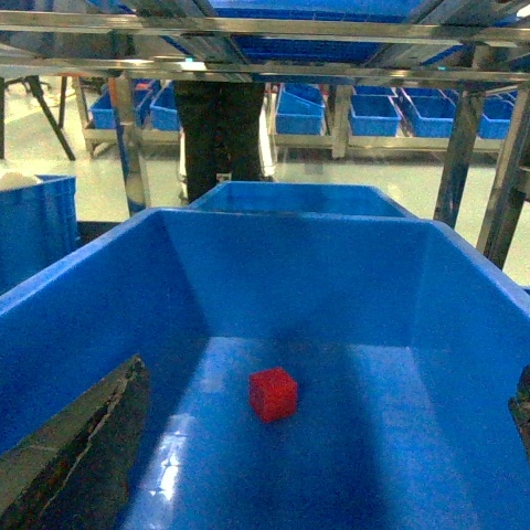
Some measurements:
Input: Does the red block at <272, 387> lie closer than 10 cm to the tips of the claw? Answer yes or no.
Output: No.
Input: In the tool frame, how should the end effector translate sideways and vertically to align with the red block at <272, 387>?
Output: 3.1 cm to the left, 23.9 cm down.
